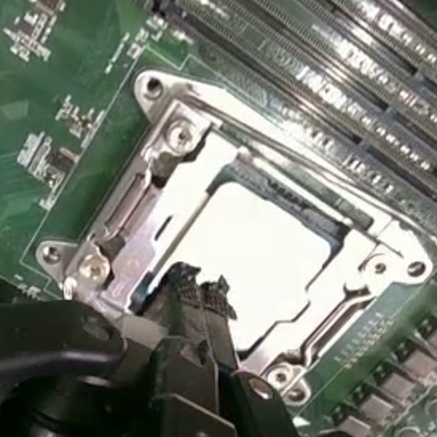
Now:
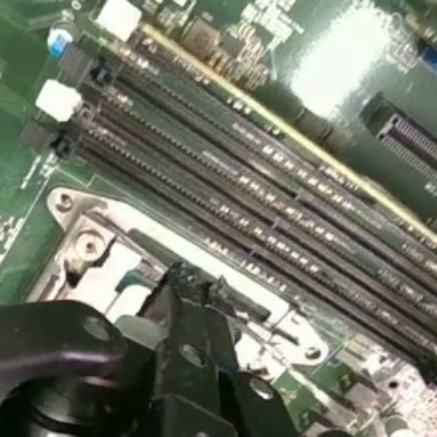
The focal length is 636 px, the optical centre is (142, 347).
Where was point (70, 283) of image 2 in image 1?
[156, 184]
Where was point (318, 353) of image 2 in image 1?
[421, 269]
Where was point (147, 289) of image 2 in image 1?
[243, 188]
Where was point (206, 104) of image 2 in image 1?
out of view
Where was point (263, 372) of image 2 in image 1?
[362, 291]
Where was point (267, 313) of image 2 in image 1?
[369, 221]
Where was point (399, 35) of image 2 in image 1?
out of view
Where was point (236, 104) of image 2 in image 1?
out of view
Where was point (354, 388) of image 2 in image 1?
out of view
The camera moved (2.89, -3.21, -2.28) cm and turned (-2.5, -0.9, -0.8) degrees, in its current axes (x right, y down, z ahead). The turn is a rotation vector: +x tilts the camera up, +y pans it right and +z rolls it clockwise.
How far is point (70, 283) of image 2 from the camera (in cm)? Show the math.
Same point in image 1: (156, 184)
Lens distortion: small
Corrected for the turn = (156, 184) rotated by (2.5, 0.9, 0.8) degrees = (169, 154)
Disparity in y = 154 - 283 = -129 px
Pixels from centre = 154 - 347 = -193 px
Depth = (focal length · move down - pixels from centre · move ahead) / disparity = (636 · (-3.21) - (-193) · (-2.28)) / (-129) = (-2041.56 - 440.04) / (-129) = -2481.6 / (-129) = 19.2 cm
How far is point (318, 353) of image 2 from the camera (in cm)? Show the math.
Same point in image 1: (421, 269)
Lens distortion: small
Corrected for the turn = (421, 269) rotated by (2.5, 0.9, 0.8) degrees = (436, 244)
Disparity in x = 436 - 318 = 118 px
Pixels from centre = 436 - 142 = 294 px
Depth = (focal length · move right - pixels from centre · move ahead) / disparity = (636 · 2.89 - 294 · (-2.28)) / 118 = (1838.04 - (-670.32)) / 118 = 2508.36 / 118 = 21.3 cm
